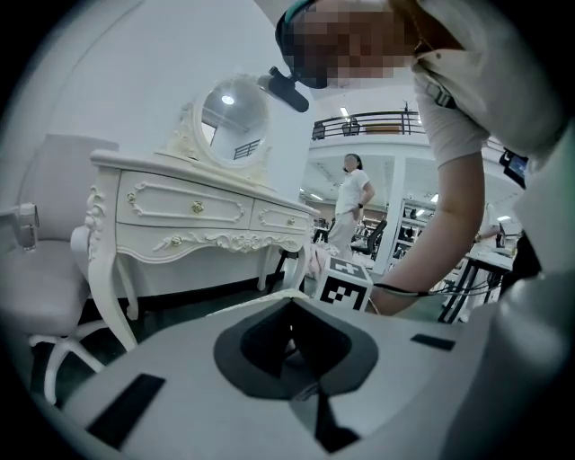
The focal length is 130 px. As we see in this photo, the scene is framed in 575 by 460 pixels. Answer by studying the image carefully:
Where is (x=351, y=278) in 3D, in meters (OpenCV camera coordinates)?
(0.077, 0.058, 0.148)

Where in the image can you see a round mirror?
[234, 112]

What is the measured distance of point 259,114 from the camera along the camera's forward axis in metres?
0.804

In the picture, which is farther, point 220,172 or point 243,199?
point 220,172

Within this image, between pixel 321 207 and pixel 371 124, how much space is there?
3970 mm

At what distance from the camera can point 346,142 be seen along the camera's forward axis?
264.1 cm

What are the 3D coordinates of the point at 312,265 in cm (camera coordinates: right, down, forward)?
(16.6, 24.1, 87.7)

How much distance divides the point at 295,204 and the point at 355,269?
0.482 m

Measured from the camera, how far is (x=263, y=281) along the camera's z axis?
3.695ft

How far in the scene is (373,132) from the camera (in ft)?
8.242

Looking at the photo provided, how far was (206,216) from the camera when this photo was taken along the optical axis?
35.3 cm

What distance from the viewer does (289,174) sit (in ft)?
3.787

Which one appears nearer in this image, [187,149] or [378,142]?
[187,149]

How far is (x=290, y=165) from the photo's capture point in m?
1.139

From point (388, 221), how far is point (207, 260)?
280.5 cm

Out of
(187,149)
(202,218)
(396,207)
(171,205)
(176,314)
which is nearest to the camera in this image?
(171,205)

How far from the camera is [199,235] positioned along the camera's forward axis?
0.353m

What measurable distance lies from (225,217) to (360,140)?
3.294m
